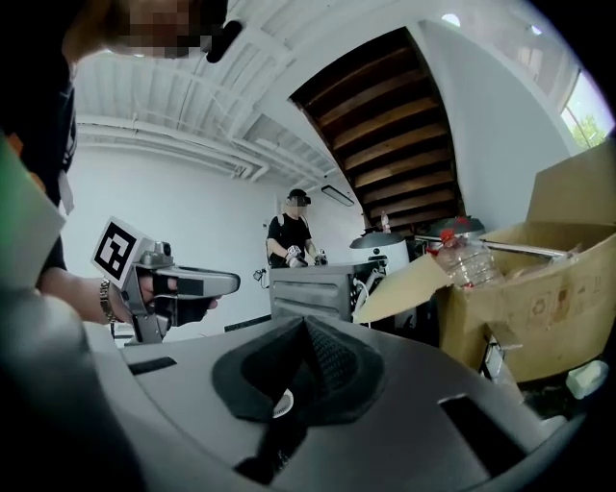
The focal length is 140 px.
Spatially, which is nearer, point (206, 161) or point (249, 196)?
point (206, 161)

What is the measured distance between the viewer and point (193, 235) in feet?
5.068

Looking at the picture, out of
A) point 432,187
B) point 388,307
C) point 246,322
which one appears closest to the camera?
point 388,307

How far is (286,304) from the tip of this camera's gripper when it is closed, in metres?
0.671

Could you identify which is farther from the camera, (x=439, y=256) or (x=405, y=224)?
(x=405, y=224)

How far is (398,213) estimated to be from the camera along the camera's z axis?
6.236 feet

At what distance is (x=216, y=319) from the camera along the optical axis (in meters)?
1.572

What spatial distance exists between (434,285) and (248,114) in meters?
1.818

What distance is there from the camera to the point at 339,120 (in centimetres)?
118.0

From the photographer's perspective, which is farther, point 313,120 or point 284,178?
point 284,178

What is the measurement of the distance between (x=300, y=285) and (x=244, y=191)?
200.6 cm

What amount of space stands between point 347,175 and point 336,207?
2.207 meters

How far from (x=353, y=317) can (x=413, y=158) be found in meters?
1.752

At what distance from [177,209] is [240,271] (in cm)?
116.0

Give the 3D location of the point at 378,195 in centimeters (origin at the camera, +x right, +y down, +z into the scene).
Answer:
(95.1, -64.1, 175.3)

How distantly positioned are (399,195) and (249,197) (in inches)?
84.97

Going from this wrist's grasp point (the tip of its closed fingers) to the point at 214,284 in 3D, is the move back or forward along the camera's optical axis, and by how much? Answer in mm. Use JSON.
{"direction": "forward", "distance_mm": 48}

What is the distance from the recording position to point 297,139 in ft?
6.022

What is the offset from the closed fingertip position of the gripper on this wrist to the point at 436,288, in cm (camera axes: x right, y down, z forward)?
(27.5, 3.9, 12.8)

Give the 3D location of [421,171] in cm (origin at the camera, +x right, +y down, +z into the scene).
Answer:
(134.0, -85.2, 134.2)

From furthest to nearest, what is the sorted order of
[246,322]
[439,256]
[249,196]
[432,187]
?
[249,196] → [246,322] → [432,187] → [439,256]

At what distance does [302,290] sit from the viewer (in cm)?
64.4

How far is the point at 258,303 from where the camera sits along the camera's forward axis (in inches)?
79.91

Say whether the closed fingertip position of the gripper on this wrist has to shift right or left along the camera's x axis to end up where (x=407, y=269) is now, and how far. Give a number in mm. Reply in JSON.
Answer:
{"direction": "right", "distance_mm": 428}

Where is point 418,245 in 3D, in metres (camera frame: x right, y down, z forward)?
(1.418, 0.018, 1.588)

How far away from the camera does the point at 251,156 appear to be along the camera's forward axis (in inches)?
67.09

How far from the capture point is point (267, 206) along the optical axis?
2.378 metres
